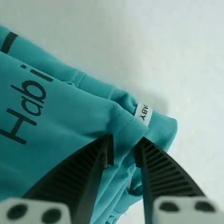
Operator: Give the 3D distance separating the teal shirt at (40, 117) and the spot at pixel (103, 53). [cm]
Robot: 5.5 centimetres
Operator: please estimate depth for the spot at pixel (167, 104)
[cm]
Robot: 14.1 centimetres
Operator: depth from camera for the teal shirt at (40, 117)
[cm]
Robot: 12.9 centimetres
Operator: What's the depth to the spot at pixel (39, 12)? [cm]
Robot: 12.7 centimetres
Operator: Please determine how far apart the spot at pixel (76, 29) and the spot at pixel (39, 12) are. [cm]
Robot: 2.3 centimetres
Operator: Tell me how far into the scene the spot at pixel (126, 183) sits, measured from the camera. [cm]
Robot: 14.0 centimetres
Operator: From where this photo was taken, how far away is the spot at pixel (71, 26)? [cm]
Robot: 12.8 centimetres
Operator: Quick one: depth of the spot at pixel (76, 29)? [cm]
Robot: 12.9 centimetres
